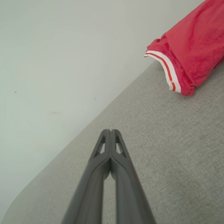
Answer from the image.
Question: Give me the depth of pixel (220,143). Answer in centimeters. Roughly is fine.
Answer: 16 centimeters.

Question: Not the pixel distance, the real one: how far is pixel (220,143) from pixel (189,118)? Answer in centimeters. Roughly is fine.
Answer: 5 centimeters.

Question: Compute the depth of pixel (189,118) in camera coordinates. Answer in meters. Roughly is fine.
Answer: 0.21 meters.

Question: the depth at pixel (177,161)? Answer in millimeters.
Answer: 187 millimeters.

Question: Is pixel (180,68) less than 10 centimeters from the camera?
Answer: No.

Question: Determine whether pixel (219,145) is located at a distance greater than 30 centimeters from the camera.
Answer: No.

